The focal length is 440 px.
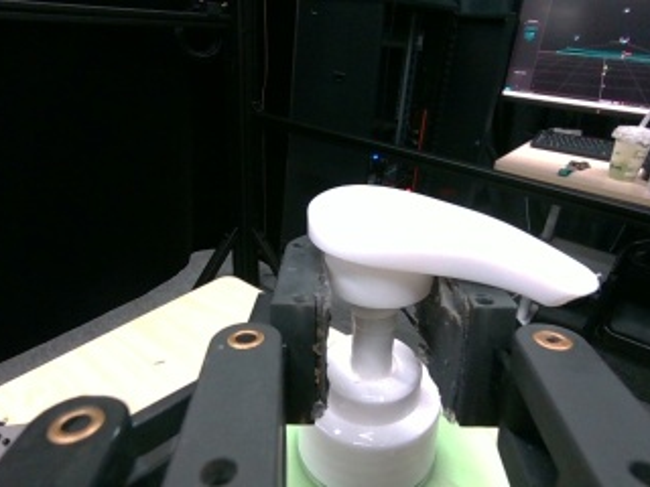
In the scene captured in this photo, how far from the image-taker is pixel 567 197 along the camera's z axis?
0.99 m

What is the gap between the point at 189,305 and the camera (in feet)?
2.41

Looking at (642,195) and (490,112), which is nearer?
(642,195)

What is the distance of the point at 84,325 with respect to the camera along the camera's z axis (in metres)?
1.52

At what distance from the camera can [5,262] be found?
1.25m

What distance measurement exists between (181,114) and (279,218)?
54.2cm

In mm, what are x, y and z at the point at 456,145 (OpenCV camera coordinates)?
(600, -451, 2001)

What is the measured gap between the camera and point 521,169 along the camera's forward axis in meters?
1.17

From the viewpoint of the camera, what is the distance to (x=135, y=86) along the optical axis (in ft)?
4.45

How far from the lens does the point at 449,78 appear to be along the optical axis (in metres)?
1.94

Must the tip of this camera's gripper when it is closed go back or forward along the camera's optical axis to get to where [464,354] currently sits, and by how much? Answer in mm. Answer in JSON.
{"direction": "back", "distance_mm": 34}

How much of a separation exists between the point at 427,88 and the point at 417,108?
0.359 feet

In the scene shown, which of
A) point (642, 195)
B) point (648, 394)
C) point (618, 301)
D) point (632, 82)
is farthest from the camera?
point (648, 394)

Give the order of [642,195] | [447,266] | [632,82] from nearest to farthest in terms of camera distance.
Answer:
1. [447,266]
2. [642,195]
3. [632,82]

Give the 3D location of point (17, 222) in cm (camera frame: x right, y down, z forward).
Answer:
(-85.1, -5.9, 123.6)

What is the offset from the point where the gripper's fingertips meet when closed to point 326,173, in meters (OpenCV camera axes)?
(-0.006, -0.281, 1.624)

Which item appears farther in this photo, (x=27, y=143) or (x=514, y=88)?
(x=514, y=88)

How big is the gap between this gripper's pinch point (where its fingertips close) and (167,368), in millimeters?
565

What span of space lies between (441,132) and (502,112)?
0.28 metres

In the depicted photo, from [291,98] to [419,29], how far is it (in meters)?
0.83

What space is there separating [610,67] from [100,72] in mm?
1516

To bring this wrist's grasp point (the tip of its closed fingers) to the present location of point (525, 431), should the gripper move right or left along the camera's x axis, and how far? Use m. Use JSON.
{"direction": "right", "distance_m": 0.020}

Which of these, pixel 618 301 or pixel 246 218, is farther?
pixel 246 218

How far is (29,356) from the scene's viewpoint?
4.694 feet

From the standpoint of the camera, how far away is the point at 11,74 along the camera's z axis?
1.10 m

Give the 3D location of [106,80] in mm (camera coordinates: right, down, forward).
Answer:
(-629, -472, 1281)

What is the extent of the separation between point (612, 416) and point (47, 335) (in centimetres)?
168.3
